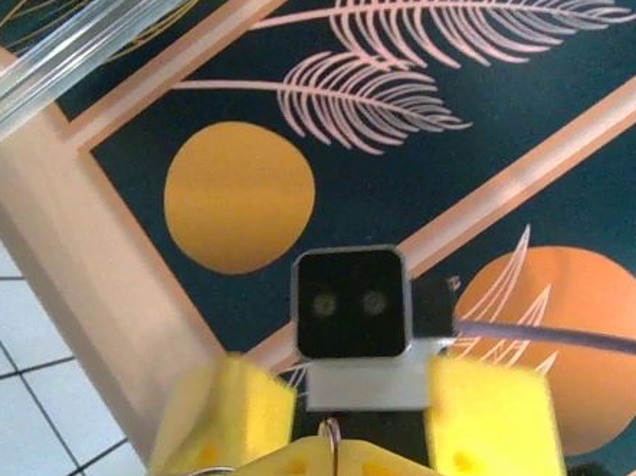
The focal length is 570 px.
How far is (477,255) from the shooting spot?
63.5cm

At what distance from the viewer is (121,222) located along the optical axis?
2.237 feet

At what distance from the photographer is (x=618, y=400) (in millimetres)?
609

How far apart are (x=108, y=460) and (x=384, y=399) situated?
421mm

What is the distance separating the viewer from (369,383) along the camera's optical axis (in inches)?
7.93

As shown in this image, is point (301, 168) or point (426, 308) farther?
point (301, 168)

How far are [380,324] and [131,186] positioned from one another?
549mm

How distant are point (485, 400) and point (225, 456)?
0.053m

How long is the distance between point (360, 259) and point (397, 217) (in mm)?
446

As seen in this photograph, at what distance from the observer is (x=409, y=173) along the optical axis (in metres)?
0.649

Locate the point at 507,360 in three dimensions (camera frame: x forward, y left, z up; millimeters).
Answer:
(626, -211, -136)

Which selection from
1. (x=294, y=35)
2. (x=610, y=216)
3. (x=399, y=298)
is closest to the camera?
(x=399, y=298)

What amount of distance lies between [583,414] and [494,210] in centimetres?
24.5

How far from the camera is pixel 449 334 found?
0.207 metres

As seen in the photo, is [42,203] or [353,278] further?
[42,203]

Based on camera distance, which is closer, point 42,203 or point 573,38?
point 573,38

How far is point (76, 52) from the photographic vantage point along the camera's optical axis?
26.62 inches

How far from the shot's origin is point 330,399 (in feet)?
0.657

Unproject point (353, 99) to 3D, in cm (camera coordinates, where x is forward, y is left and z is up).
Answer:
(66.1, -4.1, 15.8)

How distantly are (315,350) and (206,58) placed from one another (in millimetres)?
558

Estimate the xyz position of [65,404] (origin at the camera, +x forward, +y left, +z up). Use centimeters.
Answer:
(52.0, 23.4, -15.5)

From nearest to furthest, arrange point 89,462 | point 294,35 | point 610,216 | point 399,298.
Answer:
point 399,298
point 89,462
point 610,216
point 294,35

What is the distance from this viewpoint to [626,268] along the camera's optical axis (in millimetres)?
616
